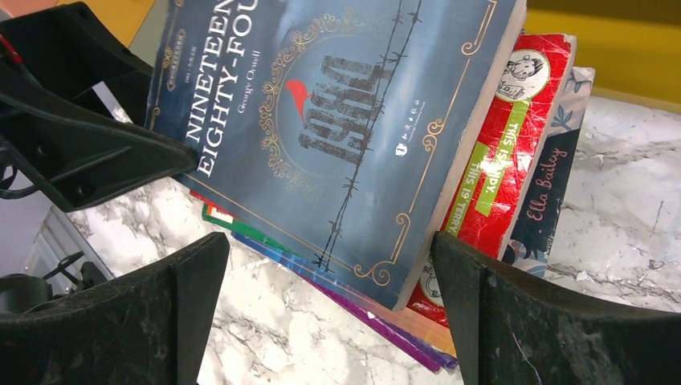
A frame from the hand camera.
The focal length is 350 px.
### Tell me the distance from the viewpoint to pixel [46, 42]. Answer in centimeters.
That's 20 centimeters.

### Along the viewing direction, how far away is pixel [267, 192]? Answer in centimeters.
18 centimeters from the camera.

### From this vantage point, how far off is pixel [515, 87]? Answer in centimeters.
I'd say 14 centimeters.

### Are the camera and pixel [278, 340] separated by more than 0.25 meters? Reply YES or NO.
YES.

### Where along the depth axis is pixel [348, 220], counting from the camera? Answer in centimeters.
That's 15 centimeters.

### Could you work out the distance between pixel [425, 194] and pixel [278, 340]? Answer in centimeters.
Just about 29 centimeters.

